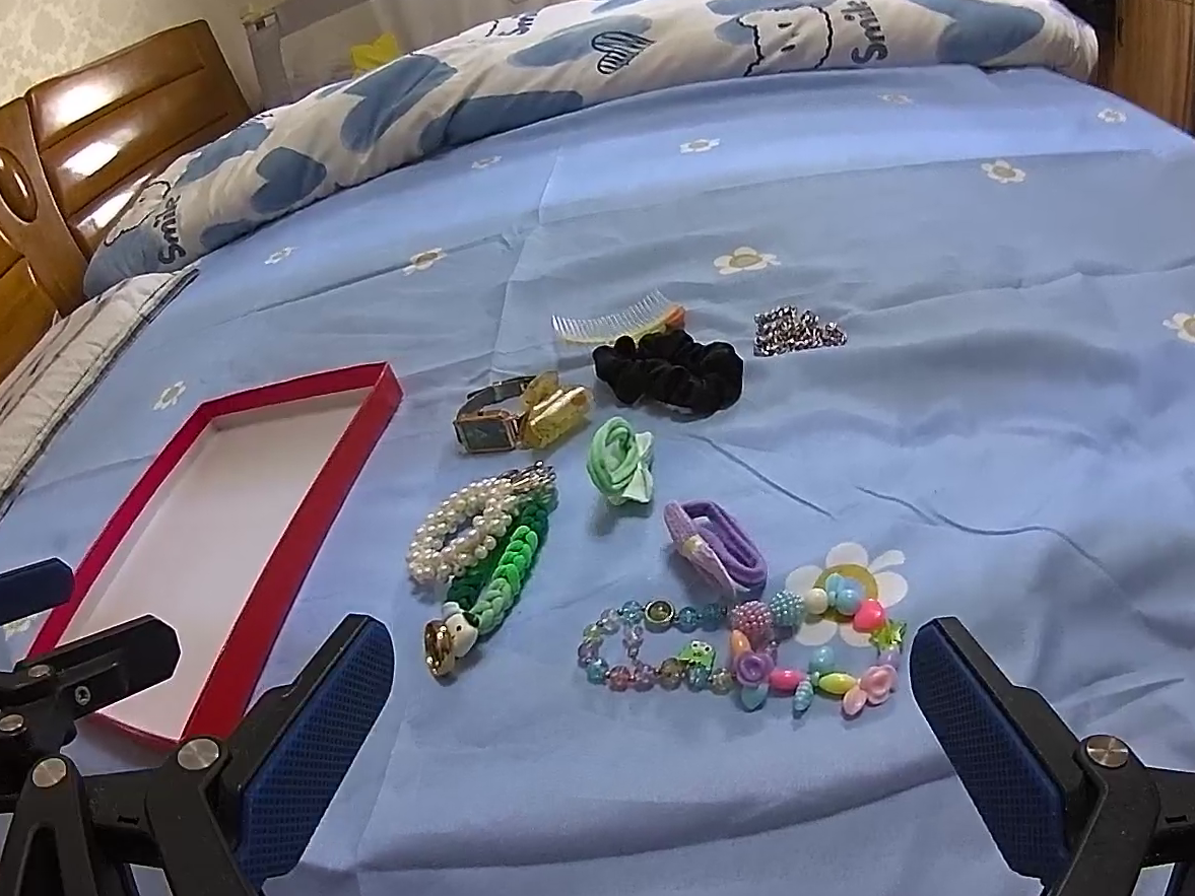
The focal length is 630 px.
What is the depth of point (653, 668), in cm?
22.1
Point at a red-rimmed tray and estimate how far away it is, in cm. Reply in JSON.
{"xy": [216, 538], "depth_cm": 33.0}
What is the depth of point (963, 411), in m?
0.288
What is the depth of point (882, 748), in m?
0.171
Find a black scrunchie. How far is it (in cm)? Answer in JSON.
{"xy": [673, 368], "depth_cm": 32.6}
